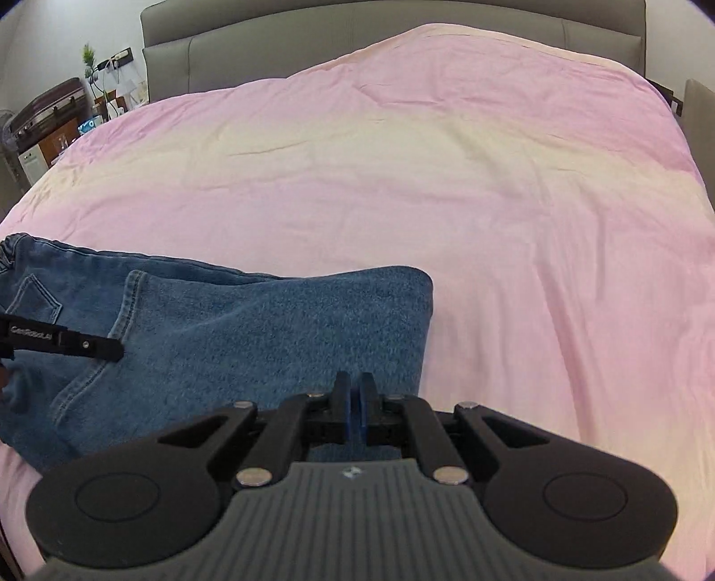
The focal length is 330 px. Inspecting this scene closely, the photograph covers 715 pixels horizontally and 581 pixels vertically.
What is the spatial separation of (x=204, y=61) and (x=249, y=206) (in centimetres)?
101.6

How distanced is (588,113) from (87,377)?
0.778 metres

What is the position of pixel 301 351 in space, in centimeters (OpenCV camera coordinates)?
(-3.0, 2.5, 17.7)

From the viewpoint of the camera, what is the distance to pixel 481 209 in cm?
30.3

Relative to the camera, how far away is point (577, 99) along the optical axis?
447 mm

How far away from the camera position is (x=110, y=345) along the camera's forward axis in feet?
0.616

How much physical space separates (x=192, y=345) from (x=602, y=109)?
0.733 m

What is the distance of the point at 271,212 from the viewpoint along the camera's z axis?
327mm

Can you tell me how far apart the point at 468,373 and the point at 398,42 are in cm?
83.0

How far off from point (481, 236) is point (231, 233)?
9.37 inches

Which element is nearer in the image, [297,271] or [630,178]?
[297,271]

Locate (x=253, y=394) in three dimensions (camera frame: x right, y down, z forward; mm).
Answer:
(-55, 48, 167)

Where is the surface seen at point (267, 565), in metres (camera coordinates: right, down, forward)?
(-0.013, 0.037, 0.035)

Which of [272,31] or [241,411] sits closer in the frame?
[241,411]

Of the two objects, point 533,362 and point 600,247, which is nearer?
point 533,362

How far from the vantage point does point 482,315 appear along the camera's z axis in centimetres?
22.8

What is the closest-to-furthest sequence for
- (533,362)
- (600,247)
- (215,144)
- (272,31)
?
1. (533,362)
2. (600,247)
3. (215,144)
4. (272,31)

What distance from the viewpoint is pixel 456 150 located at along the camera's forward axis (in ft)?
1.246

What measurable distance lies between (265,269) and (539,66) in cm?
70.3

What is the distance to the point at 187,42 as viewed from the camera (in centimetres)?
84.0

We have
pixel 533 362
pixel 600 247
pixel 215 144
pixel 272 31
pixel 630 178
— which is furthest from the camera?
pixel 272 31

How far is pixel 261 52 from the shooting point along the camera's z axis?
82.0cm

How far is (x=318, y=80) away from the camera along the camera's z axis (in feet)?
2.086
